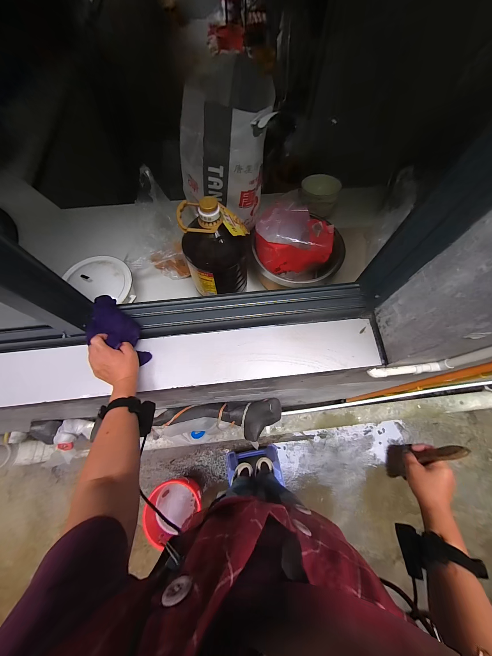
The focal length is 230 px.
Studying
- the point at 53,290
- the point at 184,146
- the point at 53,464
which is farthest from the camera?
the point at 53,464

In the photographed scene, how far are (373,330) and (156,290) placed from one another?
2.231 ft

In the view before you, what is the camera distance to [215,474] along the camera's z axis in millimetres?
1449

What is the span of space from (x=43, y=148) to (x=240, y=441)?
1879 mm

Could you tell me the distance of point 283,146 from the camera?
182.2cm

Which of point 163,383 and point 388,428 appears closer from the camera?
point 163,383

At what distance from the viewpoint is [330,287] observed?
2.088 ft

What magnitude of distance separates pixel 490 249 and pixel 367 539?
186.4 cm

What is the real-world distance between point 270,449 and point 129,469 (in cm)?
121.9

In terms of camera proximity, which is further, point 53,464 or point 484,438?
point 484,438

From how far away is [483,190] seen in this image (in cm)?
31.2

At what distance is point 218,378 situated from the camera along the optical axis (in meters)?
0.564

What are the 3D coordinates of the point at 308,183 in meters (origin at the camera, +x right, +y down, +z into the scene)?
(0.232, -0.532, 0.837)

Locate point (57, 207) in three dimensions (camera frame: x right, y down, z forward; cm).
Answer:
(-90.9, -58.2, 109.6)

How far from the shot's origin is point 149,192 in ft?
2.269

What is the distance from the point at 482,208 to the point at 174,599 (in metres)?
0.557

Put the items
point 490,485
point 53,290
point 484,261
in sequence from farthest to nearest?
point 490,485 → point 53,290 → point 484,261

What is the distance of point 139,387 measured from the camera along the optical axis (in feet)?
1.802

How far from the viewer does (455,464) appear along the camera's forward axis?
1.675 m

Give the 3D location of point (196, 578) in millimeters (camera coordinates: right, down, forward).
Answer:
(-41, 210, 191)

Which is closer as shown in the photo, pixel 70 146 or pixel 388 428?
pixel 70 146

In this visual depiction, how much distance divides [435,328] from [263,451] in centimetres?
126.7

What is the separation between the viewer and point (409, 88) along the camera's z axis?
75.8 centimetres
